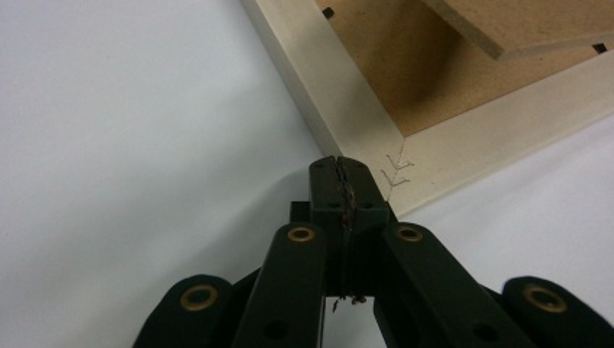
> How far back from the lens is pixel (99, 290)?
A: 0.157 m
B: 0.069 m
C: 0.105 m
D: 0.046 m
C
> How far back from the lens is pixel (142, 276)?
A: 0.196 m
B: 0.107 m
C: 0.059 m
B
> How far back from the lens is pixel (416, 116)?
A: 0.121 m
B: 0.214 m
A
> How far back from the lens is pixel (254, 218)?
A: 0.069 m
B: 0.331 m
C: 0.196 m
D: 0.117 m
D
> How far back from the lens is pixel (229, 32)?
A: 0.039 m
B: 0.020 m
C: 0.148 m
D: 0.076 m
C
